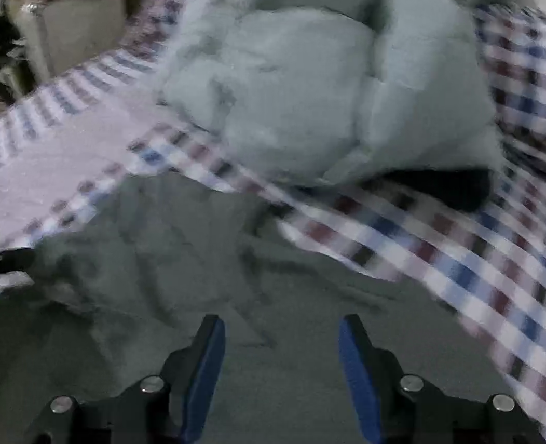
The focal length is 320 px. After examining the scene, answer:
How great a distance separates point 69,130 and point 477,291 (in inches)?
26.33

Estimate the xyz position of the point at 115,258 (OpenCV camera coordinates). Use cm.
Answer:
(-16.3, 3.6, 30.2)

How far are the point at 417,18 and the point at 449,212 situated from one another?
0.220 meters

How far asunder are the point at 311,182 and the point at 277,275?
94 mm

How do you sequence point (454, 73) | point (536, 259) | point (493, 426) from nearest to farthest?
point (493, 426) → point (454, 73) → point (536, 259)

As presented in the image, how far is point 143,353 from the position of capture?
239 mm

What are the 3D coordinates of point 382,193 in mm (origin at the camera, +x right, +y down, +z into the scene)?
(128, -34, 359)

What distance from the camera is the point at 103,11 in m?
0.914

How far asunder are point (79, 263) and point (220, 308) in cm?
16.0

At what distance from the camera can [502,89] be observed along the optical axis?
0.363 meters

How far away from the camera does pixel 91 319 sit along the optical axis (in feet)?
0.828

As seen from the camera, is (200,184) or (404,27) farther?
(200,184)

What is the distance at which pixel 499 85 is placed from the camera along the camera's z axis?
0.366 m

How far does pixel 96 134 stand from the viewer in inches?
18.51

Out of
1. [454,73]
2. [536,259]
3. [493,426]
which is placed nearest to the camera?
[493,426]

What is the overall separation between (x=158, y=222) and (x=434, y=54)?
1.053ft

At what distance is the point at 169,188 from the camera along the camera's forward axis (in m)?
0.363

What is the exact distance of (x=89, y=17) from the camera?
2.901ft

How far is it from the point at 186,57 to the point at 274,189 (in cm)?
26.4

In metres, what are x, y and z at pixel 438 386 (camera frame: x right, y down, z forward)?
(0.137, 0.134, 0.212)

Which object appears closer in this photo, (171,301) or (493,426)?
(493,426)

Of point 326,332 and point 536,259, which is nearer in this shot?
point 326,332

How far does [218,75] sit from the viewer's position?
0.372 metres
